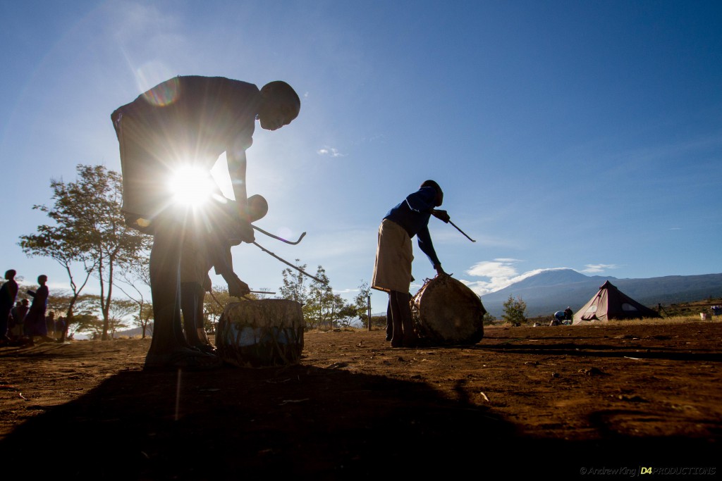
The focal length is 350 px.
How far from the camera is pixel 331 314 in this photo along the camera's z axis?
22672 mm

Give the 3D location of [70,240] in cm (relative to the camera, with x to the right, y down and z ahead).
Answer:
(-1248, 0, 1520)

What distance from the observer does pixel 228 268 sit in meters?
2.78

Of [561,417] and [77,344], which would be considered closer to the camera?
[561,417]

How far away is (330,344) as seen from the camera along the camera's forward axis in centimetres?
557

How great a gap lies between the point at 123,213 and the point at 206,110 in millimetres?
1035

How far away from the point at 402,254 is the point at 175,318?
292 cm

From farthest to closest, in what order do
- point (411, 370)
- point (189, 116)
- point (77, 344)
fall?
1. point (77, 344)
2. point (189, 116)
3. point (411, 370)

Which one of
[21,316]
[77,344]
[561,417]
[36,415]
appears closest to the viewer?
[561,417]

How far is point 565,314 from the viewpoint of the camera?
65.8 feet

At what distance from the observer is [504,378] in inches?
75.4

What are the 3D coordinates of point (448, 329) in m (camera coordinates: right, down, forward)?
(1.15, 1.18, 4.64)

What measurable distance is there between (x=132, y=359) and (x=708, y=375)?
4969 mm

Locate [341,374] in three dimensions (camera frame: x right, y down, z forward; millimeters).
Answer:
(-126, 867, 2287)

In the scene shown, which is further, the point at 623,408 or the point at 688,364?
the point at 688,364

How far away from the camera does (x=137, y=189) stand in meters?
2.75

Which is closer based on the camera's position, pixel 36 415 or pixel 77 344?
pixel 36 415

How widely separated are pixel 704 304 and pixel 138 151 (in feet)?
204

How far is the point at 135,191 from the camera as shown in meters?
2.74

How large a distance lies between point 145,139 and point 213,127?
51 cm

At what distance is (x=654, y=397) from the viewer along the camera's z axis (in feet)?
4.52

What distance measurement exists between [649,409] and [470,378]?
33.4 inches

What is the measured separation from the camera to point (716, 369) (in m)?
1.95
